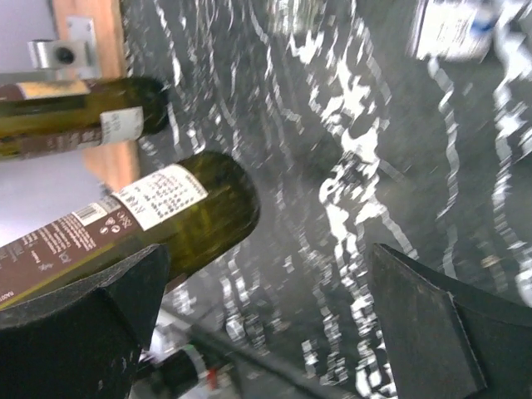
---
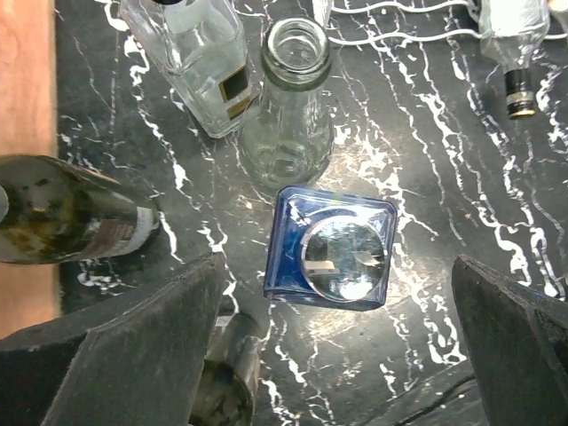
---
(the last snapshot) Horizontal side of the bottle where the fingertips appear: right
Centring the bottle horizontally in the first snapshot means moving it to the right.
